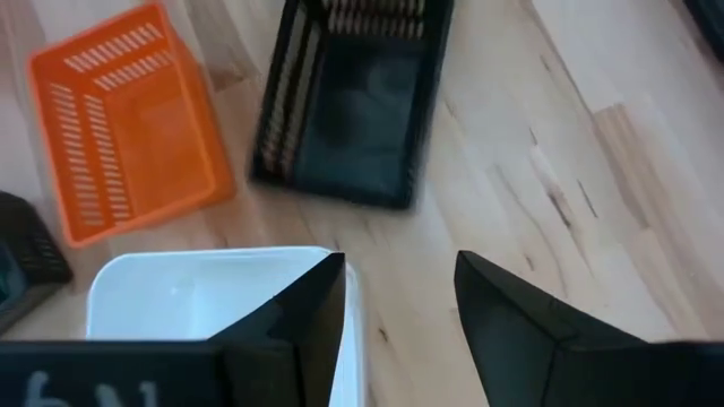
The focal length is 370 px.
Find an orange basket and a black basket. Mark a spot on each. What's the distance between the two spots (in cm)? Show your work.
Orange basket: pixel (127, 114), depth ≈ 31.9 cm
Black basket: pixel (353, 79), depth ≈ 29.7 cm
Difference across the image ≈ 20.0 cm
Depth difference = 31.9 - 29.7 = 2.2 cm
Distance = √(difference across the image² + depth difference²) = √(20.0² + 2.2²) = 20.1 cm
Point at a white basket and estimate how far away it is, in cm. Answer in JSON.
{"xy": [166, 295], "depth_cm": 27.3}
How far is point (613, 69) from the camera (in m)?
0.27
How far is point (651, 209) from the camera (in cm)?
25.9
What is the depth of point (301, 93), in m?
0.29
